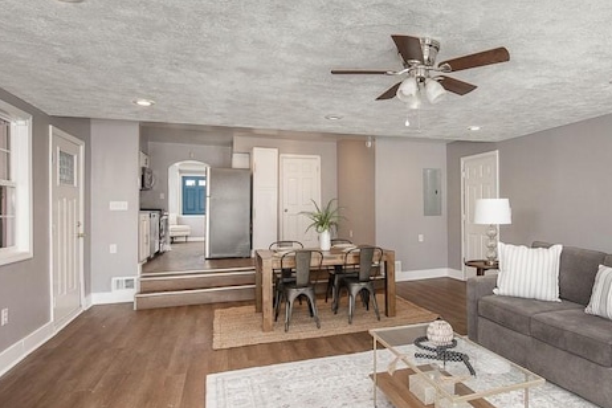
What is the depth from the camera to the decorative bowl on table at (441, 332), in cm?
250.4
